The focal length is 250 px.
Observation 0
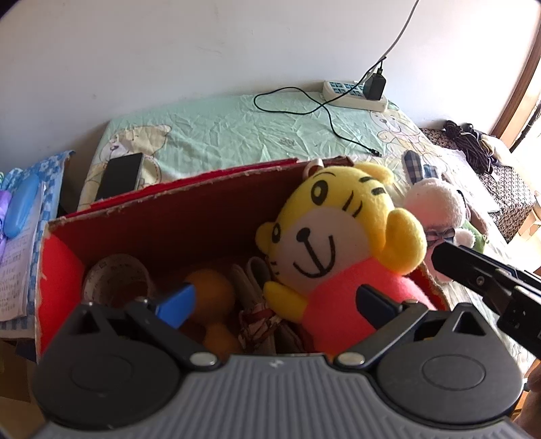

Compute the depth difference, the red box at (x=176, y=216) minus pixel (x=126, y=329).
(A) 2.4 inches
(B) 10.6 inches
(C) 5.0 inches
(C)
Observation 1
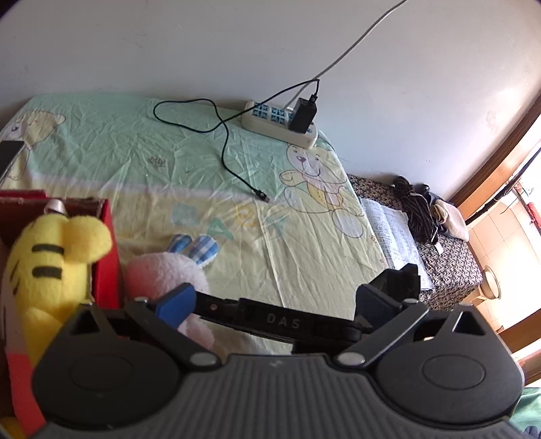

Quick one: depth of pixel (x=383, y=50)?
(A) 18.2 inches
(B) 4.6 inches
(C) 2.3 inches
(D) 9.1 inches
(A)
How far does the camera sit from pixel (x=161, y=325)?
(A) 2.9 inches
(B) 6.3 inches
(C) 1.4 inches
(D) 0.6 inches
(A)
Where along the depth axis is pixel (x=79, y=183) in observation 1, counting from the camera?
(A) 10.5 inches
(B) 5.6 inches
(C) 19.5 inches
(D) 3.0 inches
(A)
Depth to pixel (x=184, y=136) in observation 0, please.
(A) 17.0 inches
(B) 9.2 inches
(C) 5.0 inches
(A)
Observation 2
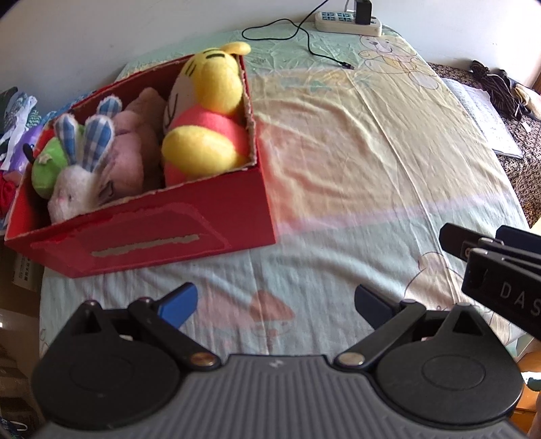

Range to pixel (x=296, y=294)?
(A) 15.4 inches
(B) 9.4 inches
(B)
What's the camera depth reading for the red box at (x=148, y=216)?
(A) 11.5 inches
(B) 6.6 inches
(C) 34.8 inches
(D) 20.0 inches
(B)
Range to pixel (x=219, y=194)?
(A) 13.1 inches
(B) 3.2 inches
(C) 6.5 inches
(C)
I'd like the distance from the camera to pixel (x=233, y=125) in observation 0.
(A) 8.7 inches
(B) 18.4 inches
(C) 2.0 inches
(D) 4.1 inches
(B)
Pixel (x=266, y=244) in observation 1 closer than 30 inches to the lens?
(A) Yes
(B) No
(A)
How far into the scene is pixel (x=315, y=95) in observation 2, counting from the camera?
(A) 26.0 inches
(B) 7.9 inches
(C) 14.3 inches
(C)
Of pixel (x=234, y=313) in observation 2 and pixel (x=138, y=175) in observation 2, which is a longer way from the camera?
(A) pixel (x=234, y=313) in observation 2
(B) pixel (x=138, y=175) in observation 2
(A)
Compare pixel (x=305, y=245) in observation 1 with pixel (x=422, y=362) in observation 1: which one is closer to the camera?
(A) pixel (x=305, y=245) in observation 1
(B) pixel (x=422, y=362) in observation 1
(B)
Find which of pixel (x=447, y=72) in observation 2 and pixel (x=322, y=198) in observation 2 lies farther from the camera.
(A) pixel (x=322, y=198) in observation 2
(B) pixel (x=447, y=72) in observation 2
(B)
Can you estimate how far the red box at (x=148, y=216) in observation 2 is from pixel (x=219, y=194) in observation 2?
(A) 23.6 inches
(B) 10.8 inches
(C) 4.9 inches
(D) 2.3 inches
(D)
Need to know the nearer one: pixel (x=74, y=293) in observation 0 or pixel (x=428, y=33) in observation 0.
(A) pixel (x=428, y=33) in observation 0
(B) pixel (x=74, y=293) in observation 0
(B)
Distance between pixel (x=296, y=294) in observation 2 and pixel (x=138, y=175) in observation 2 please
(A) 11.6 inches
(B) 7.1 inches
(B)
